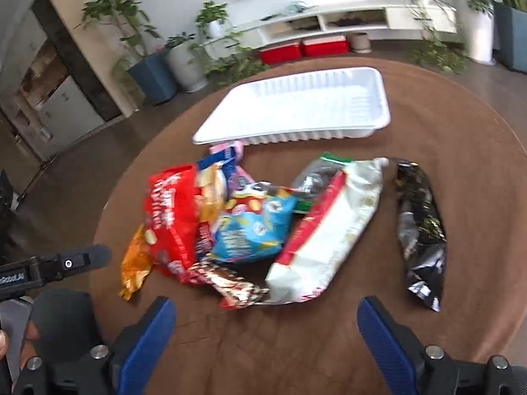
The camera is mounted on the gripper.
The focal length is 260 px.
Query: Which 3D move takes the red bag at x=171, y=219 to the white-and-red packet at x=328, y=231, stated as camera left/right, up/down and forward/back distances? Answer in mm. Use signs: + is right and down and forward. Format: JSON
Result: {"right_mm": 137, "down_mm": 11, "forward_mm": -25}
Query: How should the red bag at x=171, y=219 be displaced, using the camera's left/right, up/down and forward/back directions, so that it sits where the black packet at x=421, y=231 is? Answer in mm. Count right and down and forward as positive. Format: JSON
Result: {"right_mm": 205, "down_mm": 11, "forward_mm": -57}
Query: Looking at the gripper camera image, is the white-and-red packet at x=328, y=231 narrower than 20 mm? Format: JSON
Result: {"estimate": false}
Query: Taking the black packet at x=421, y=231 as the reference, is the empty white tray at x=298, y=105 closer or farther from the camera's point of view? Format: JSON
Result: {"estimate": "farther"}
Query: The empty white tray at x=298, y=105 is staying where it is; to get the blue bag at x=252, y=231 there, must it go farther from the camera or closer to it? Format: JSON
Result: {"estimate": "farther"}
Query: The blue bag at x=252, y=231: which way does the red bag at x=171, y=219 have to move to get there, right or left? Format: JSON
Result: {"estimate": "right"}
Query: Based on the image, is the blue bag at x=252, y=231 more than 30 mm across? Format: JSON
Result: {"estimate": true}
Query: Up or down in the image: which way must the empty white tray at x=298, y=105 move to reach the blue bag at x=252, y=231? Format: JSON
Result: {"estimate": "down"}
